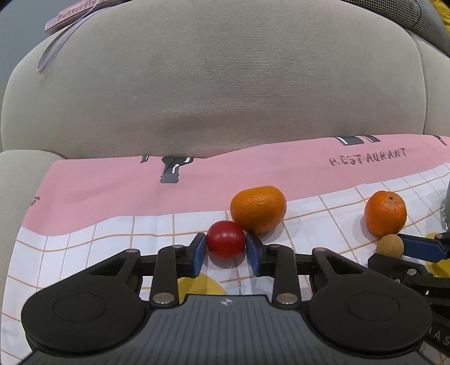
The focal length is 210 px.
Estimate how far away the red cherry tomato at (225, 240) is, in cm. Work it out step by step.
Real span ≈ 2.9 cm
Endpoints: (225, 220), (225, 259)
Apparent span = 259 − 220 = 39 px
Depth = focal length × real span / apparent span = 210 × 2.9 / 39 = 15.6 cm
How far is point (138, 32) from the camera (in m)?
0.222
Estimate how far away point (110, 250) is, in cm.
16.0
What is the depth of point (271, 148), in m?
0.272
